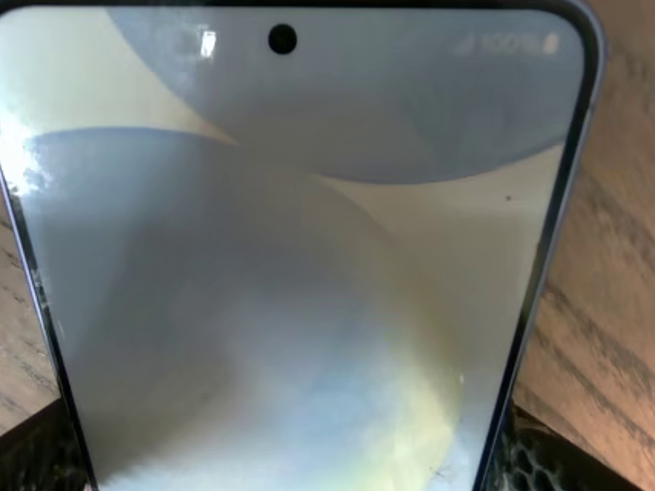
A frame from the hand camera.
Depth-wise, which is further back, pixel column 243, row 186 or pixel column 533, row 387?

Pixel column 533, row 387

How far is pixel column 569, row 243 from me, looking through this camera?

8.2 cm

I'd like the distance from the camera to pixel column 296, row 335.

7.4 cm

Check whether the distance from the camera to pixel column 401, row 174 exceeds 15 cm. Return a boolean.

False

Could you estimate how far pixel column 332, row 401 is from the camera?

8.0 cm

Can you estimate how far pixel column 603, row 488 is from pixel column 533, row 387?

3.2 cm

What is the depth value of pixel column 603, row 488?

6.4 cm

